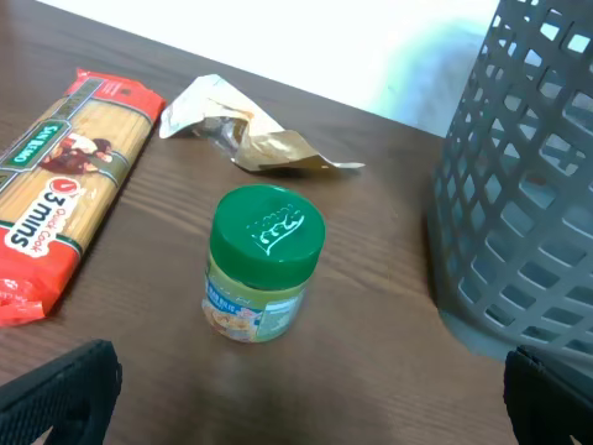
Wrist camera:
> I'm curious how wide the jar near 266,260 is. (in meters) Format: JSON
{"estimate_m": 0.060}
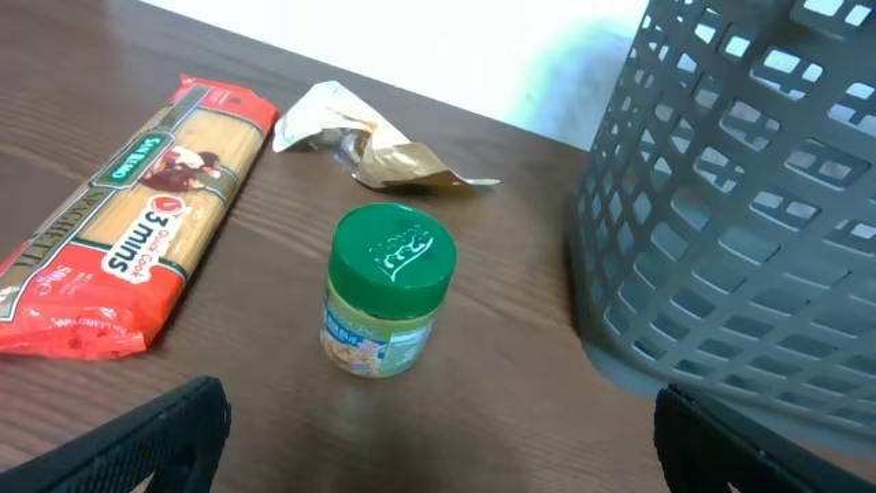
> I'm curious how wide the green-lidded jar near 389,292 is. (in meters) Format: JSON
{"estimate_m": 0.060}
